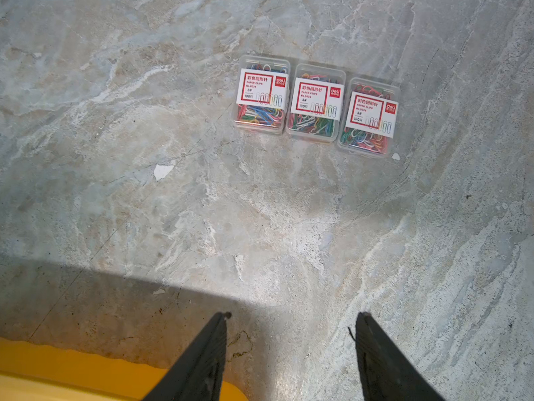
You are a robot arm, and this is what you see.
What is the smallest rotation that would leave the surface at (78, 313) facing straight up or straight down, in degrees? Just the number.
0
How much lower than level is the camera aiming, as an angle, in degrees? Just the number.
82
